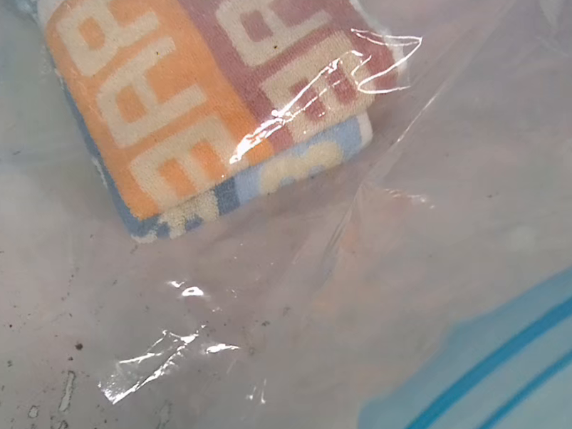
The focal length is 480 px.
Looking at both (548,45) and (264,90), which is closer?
(264,90)

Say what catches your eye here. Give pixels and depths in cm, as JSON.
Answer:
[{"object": "orange-and-brown lettered towel", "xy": [214, 62], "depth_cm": 20.0}]

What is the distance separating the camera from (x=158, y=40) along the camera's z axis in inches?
8.01

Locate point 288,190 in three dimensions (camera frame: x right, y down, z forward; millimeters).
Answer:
(2, -8, 228)

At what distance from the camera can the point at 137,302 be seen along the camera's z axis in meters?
0.215

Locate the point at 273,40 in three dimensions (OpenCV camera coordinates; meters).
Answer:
(-0.004, -0.062, 0.204)

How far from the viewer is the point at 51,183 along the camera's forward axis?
0.809 ft

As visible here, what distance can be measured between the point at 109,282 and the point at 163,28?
10.2 cm

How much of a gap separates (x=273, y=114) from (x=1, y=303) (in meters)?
0.147

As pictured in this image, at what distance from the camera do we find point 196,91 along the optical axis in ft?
0.653

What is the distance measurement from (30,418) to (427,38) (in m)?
0.249

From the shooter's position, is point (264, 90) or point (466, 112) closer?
point (264, 90)

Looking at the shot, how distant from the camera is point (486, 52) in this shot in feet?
0.817

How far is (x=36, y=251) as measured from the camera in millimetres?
233

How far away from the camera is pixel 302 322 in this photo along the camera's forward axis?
202 mm

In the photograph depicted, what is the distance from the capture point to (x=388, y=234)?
21.4 centimetres

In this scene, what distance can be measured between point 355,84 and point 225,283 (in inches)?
3.78

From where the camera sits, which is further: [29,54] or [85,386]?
[29,54]
